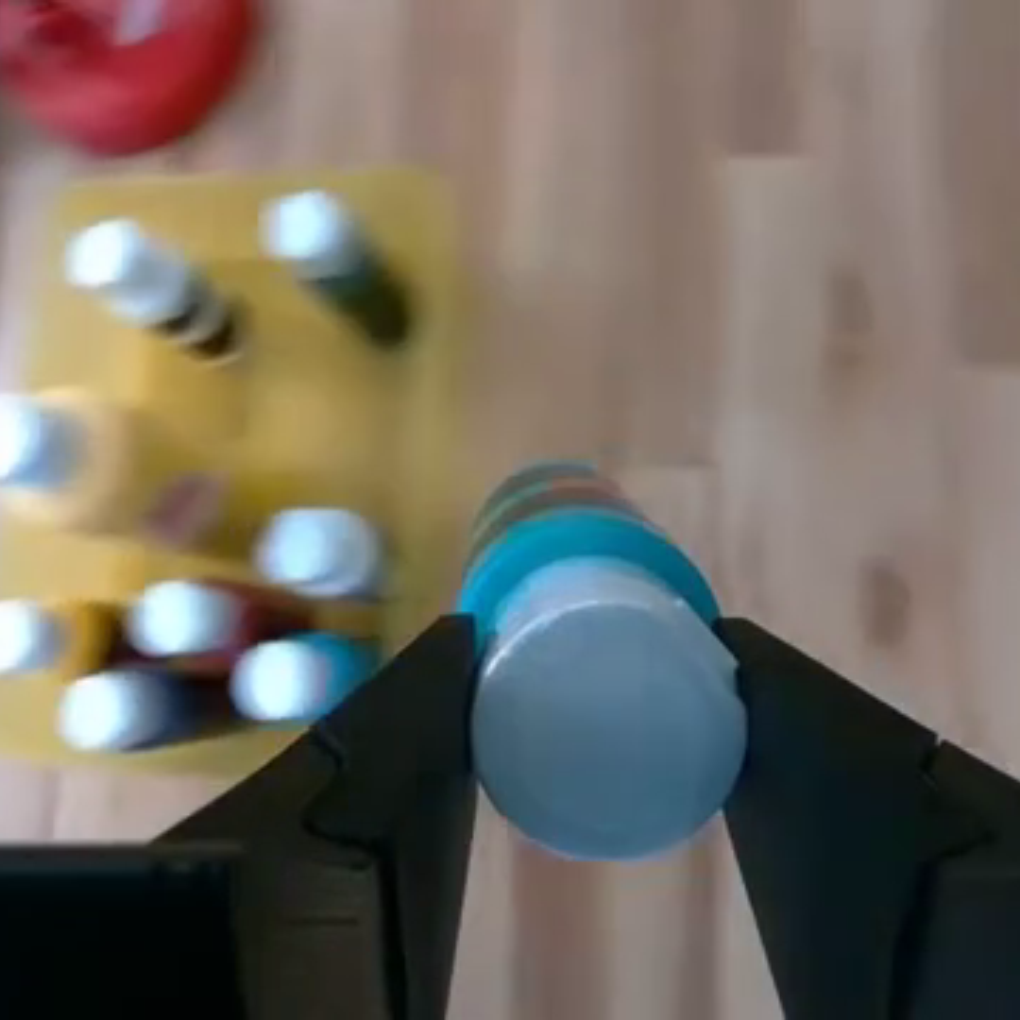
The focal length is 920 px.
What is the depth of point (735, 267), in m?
0.41
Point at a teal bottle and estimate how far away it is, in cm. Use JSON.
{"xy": [599, 681], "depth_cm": 8.8}
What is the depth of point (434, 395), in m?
0.43
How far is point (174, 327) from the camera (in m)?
0.40
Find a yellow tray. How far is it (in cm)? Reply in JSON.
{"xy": [417, 409], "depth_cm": 43.2}
